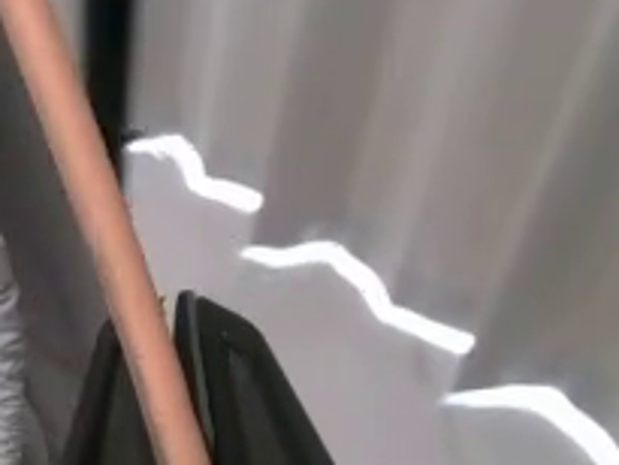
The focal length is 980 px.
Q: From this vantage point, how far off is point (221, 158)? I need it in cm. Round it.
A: Around 172 centimeters
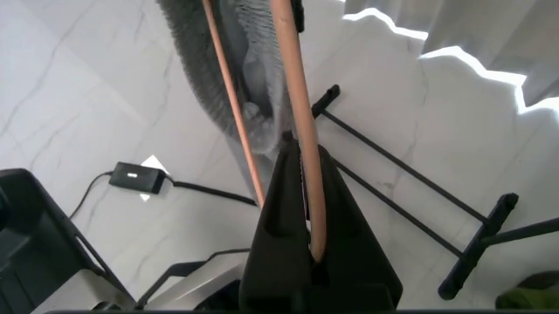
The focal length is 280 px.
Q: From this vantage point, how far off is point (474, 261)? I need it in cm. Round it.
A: Around 83 centimeters
